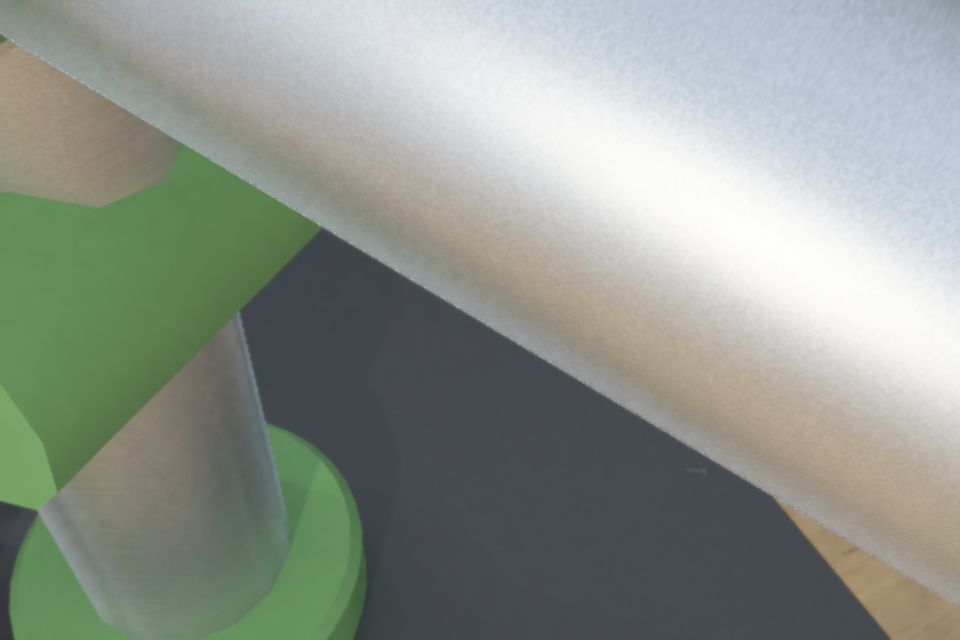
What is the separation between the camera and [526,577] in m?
0.390

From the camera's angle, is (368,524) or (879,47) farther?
(368,524)

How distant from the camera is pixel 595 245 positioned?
0.111 metres

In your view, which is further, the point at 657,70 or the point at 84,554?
the point at 84,554

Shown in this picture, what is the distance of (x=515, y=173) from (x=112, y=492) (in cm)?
19.7

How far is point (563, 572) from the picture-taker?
392 millimetres

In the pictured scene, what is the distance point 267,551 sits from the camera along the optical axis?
333mm

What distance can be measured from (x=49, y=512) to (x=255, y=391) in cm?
6.9

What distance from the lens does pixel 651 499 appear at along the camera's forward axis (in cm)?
41.7

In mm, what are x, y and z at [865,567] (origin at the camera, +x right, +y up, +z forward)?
(459, -295, 1135)

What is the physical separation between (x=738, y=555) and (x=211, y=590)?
21.4cm

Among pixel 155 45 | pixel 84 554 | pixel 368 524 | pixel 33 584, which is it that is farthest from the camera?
pixel 368 524

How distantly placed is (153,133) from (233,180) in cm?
2.8

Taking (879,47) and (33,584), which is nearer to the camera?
(879,47)

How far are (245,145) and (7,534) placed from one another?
0.337 m

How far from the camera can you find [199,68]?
121 mm

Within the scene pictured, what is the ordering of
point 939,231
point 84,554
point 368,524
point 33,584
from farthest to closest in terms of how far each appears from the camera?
point 368,524, point 33,584, point 84,554, point 939,231

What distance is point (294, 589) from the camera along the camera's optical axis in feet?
1.136

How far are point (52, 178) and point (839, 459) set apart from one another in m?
0.154

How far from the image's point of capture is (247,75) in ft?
0.388

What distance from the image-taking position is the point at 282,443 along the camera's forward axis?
0.391 metres

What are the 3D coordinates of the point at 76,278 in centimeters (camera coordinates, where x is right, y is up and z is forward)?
(-8.1, 0.8, 19.2)

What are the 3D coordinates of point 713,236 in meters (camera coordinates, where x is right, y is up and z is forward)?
(0.026, 0.009, 0.105)
